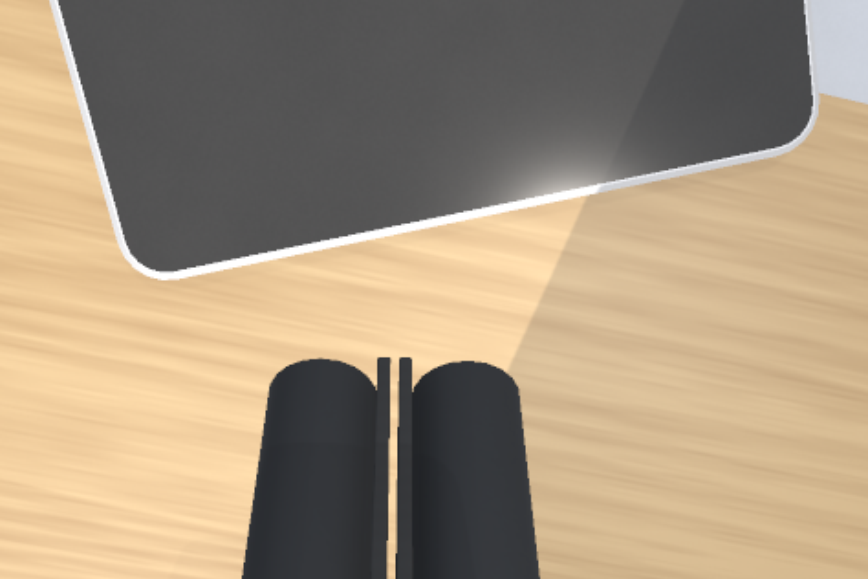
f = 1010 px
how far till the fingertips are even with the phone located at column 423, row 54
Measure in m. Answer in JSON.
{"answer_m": 0.095}

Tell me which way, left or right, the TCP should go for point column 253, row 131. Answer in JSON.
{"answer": "left"}

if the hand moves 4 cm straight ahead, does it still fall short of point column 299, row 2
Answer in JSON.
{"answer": true}

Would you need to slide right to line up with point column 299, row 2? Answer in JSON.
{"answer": false}

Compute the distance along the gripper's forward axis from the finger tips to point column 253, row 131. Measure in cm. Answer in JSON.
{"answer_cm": 8.7}

